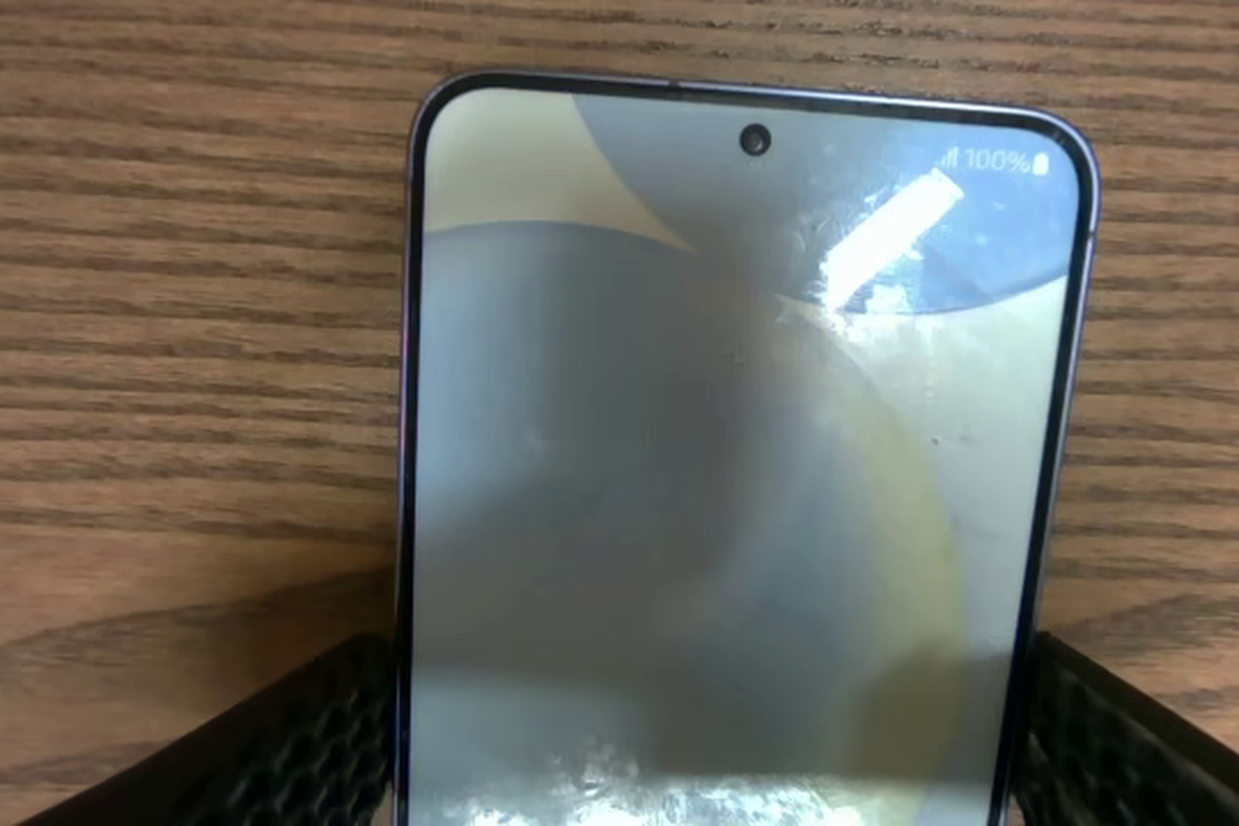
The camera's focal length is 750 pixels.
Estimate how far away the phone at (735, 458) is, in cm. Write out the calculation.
Real size ≈ 7.6 cm
Edges: (401, 446), (1057, 471)
Apparent size = √((1057 - 401)² + (471 - 446)²) = 656 px
Distance = focal length × real size / apparent size = 750 × 7.6 / 656 = 8.7 cm
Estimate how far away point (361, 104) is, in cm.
8.7
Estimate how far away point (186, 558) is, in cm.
9.5
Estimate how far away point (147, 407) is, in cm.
9.2
